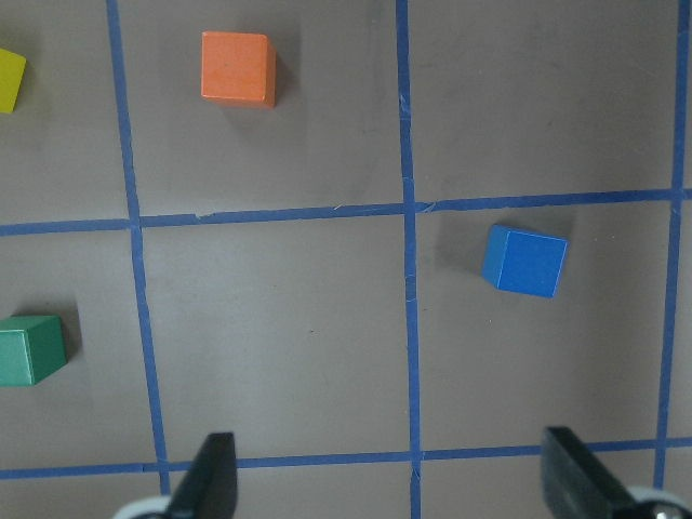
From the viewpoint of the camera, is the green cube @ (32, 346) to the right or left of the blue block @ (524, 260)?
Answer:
left
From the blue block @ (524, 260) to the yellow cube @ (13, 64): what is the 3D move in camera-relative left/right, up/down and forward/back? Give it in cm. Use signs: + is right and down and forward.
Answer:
-41.1, -15.9, 0.7
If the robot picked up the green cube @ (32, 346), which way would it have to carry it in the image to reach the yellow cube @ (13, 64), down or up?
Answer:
up
